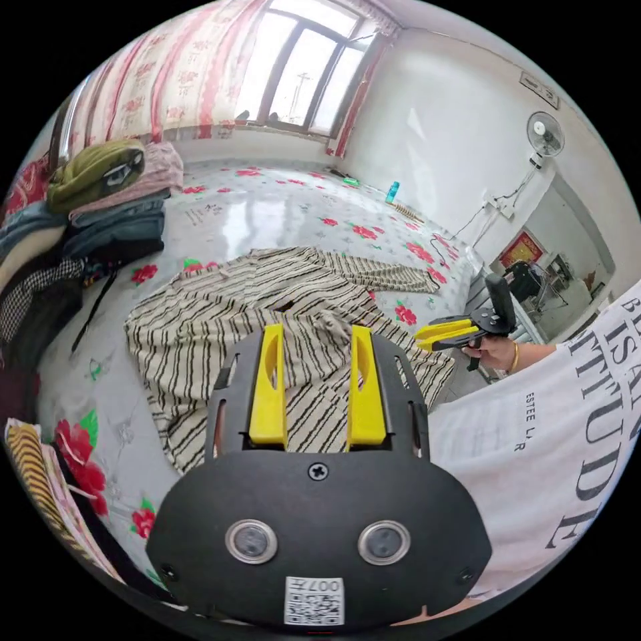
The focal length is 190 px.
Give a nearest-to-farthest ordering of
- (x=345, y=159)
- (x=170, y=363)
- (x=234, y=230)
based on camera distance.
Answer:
(x=170, y=363) → (x=234, y=230) → (x=345, y=159)

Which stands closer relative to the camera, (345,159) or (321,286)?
(321,286)

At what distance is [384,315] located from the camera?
0.51 metres

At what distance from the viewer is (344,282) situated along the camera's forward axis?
522mm

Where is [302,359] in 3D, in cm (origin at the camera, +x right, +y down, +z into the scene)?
(-3.9, 6.4, 35.3)

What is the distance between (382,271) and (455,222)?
1.65 metres

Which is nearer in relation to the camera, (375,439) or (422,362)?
(375,439)

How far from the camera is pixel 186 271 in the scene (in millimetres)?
397

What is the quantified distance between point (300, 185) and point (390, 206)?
0.93m

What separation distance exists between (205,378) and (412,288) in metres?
0.70

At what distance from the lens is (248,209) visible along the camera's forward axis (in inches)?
27.72

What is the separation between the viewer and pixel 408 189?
5.267 ft

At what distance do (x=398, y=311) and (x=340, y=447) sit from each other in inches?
16.44

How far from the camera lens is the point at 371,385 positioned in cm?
8.0

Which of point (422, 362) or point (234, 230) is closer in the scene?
point (422, 362)

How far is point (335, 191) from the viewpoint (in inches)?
50.57

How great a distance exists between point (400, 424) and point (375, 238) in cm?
95.3

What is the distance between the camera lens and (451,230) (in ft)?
5.05

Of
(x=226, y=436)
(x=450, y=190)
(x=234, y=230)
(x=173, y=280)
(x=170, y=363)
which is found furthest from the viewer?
(x=450, y=190)

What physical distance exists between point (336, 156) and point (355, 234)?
78.91 inches

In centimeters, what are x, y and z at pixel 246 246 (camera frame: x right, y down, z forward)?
(-23.8, -24.5, 52.6)

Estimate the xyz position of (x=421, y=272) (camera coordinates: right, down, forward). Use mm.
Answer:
(451, -243, 775)

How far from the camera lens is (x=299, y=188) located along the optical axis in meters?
1.08
